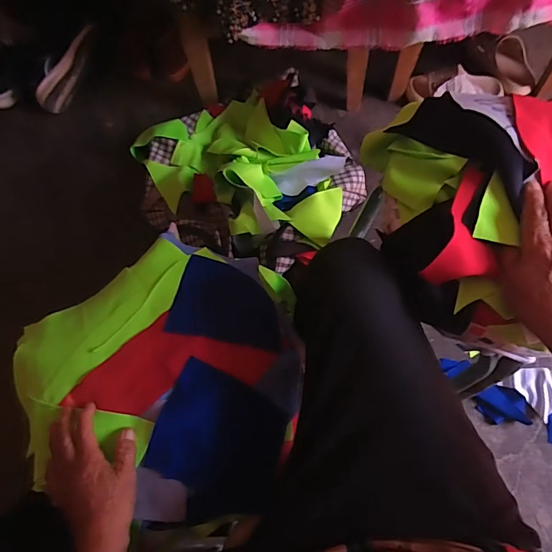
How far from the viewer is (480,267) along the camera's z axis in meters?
0.406

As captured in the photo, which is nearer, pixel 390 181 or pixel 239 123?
pixel 390 181

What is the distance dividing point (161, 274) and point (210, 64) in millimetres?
571

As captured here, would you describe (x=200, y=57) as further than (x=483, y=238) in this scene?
Yes

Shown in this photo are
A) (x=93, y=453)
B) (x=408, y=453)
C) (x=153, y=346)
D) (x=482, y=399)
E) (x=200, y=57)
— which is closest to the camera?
(x=408, y=453)

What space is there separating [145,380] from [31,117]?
32.65 inches

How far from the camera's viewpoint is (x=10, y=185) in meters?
0.921

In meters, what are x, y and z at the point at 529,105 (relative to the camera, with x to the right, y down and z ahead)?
(0.265, -0.179, 0.438)

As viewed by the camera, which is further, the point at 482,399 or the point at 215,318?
the point at 482,399

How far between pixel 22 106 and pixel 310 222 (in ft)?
2.516

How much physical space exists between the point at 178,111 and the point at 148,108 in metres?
0.075

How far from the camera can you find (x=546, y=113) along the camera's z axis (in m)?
0.433

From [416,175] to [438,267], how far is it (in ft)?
0.383

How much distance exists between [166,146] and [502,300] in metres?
0.771

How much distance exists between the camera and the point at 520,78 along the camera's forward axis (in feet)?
3.301

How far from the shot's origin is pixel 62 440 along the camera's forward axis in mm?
473

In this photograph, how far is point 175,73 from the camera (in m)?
1.042

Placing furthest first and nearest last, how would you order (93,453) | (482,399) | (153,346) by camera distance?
(482,399)
(153,346)
(93,453)

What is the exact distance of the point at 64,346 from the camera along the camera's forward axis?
527 mm

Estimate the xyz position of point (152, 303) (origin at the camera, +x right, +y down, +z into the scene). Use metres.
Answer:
(-0.159, 0.036, 0.540)

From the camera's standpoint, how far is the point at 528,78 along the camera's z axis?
3.297ft

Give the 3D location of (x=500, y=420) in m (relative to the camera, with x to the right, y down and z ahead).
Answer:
(0.415, 0.267, 0.775)

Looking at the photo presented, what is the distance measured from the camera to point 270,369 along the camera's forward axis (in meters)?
0.518
